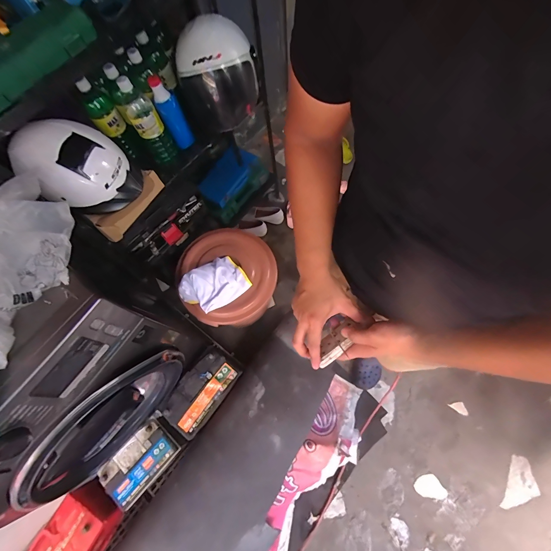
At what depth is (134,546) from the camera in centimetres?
95.6

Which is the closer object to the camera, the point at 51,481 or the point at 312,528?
the point at 51,481

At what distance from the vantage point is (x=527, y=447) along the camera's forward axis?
44.95 inches

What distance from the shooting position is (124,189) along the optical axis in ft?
2.459

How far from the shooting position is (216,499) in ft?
2.924

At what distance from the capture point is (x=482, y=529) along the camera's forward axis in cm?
107.7

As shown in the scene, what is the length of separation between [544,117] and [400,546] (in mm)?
1478

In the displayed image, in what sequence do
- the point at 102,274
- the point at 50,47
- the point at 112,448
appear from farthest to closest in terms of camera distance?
1. the point at 102,274
2. the point at 112,448
3. the point at 50,47

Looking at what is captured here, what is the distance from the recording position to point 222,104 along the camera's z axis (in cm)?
87.0

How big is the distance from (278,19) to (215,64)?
84.0 cm

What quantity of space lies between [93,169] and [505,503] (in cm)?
183.0

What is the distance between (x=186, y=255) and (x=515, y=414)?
150.0cm

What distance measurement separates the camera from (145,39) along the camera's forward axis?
0.760 metres

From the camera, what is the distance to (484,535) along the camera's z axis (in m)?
1.069

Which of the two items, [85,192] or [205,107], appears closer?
[85,192]

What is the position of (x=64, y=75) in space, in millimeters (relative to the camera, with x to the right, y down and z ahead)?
(-402, -382, 533)

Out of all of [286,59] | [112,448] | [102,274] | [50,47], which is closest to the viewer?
[50,47]

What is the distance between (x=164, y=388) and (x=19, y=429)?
494 mm

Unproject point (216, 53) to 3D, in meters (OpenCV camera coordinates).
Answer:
(-0.157, -0.593, 0.748)

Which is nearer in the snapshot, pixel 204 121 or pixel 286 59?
pixel 204 121

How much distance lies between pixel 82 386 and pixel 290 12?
1.705m

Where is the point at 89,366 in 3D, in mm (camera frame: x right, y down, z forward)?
(-383, 187, 576)

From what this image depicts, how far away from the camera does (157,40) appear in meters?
0.797
